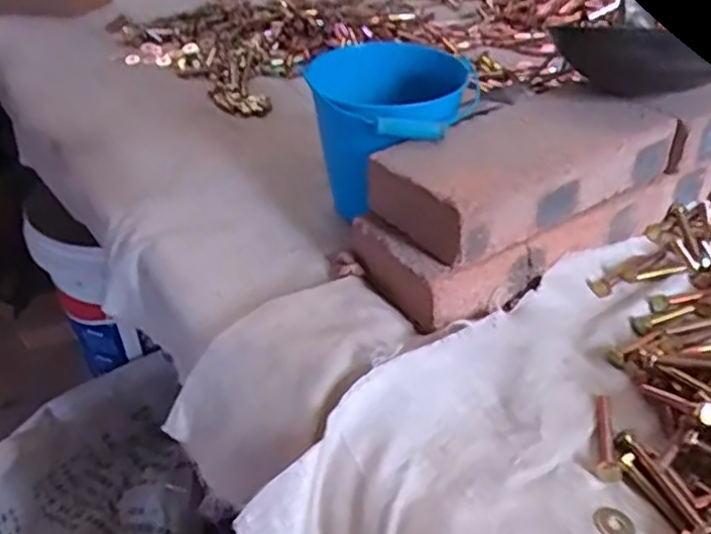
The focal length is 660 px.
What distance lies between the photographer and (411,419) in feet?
1.374

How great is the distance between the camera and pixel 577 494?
1.267ft

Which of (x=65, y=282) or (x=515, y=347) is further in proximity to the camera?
(x=65, y=282)

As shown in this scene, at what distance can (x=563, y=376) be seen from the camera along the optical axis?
0.453 meters

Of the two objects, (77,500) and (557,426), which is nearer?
(557,426)

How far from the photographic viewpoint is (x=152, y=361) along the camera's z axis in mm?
1016

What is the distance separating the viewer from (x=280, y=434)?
0.421 m

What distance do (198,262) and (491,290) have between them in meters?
0.238

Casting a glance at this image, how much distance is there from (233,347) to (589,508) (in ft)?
0.821

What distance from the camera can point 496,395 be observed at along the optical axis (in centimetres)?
43.5

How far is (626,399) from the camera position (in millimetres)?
443

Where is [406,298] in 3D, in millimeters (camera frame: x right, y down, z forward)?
(38, 23, 488)

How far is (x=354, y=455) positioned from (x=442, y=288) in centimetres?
13.0

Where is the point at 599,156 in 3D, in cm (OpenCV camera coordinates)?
(18.5, -8.3, 49.8)

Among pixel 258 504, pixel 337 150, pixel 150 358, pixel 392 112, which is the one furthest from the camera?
pixel 150 358

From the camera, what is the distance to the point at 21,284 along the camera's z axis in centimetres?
128.2

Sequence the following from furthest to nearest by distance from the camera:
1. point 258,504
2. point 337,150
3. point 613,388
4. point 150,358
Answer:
point 150,358 → point 337,150 → point 613,388 → point 258,504

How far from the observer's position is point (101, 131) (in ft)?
2.344

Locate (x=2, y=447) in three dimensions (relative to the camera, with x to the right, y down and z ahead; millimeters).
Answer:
(-481, 246, 908)

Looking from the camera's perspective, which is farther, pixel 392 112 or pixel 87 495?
pixel 87 495

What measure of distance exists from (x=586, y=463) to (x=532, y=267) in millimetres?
157

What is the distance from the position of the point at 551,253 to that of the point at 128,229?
37.0 centimetres

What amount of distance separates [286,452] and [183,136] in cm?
43.8
